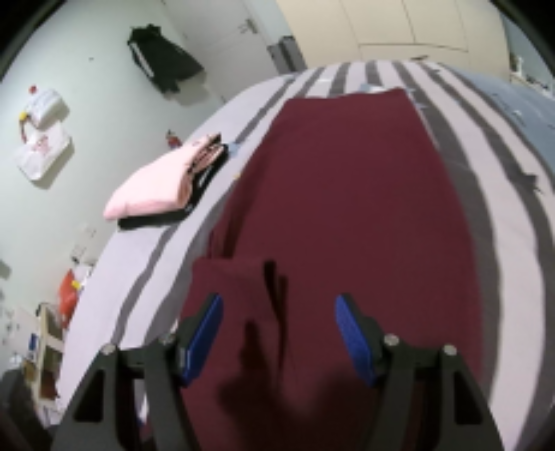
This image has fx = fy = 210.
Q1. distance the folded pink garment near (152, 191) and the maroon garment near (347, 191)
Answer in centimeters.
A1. approx. 30.9 cm

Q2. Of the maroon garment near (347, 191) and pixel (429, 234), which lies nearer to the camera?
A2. pixel (429, 234)

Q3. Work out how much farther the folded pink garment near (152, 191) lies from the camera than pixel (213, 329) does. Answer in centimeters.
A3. approx. 22.0 cm

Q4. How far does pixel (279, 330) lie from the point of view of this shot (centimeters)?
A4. approx. 14.6 cm

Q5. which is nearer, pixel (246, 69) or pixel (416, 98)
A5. pixel (416, 98)

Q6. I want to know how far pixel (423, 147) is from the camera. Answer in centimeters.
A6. approx. 19.8 cm

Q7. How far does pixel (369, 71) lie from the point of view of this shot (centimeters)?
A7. approx. 42.6 cm

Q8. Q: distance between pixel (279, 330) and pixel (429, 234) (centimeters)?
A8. approx. 14.1 cm

